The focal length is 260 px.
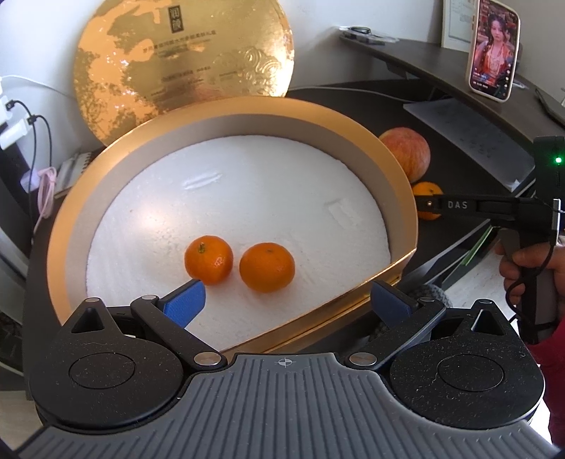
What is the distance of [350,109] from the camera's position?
0.488 m

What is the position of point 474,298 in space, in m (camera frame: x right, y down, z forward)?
(0.722, 0.297, 0.814)

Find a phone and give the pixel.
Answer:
(493,49)

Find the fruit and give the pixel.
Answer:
(427, 191)

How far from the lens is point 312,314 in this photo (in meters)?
0.151

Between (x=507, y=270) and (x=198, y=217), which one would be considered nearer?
(x=507, y=270)

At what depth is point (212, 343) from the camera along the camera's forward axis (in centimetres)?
20.1

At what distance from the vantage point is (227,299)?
0.227m

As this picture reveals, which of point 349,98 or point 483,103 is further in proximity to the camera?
point 349,98

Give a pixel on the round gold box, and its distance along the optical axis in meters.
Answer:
[247, 106], 0.353 meters

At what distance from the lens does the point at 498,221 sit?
17.9 centimetres

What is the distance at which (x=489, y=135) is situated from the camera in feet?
1.491

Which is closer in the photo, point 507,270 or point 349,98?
point 507,270

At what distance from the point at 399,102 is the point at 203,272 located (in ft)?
1.813

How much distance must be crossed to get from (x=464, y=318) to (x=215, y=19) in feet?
1.489

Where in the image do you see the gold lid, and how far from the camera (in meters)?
[184,53], 0.316 meters

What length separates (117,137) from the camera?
32.9 cm

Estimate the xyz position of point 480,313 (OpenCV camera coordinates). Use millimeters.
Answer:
(71, 34, 75)

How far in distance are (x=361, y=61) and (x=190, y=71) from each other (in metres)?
0.436

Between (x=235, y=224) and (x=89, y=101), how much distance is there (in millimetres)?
309

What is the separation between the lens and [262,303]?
22.5cm
